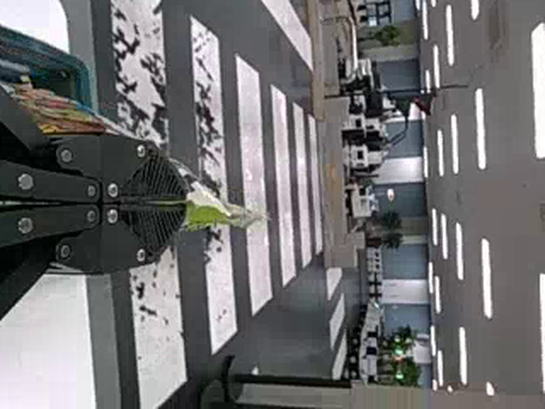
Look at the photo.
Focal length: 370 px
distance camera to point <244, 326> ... 119.8 inches
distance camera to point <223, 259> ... 108.6 inches
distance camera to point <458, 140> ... 290.9 inches
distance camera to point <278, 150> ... 164.6 inches
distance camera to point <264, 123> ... 147.7 inches
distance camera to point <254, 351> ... 127.1 inches
